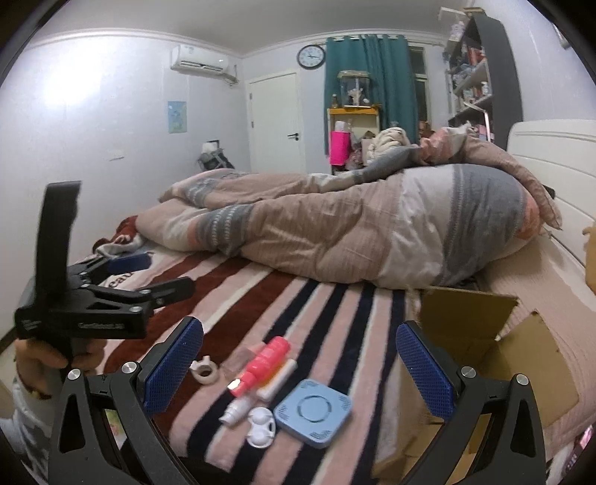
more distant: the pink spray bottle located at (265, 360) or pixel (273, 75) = Pixel (273, 75).
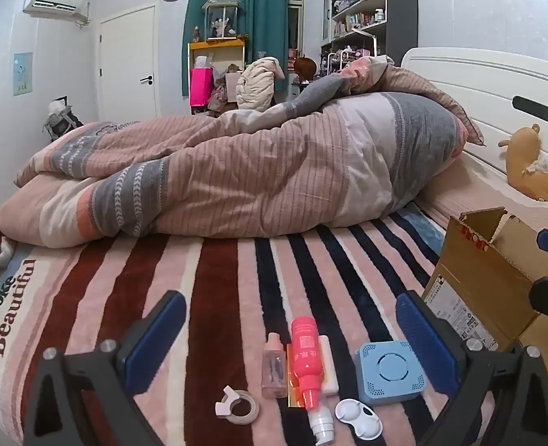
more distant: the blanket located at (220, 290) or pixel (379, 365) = The blanket located at (220, 290).
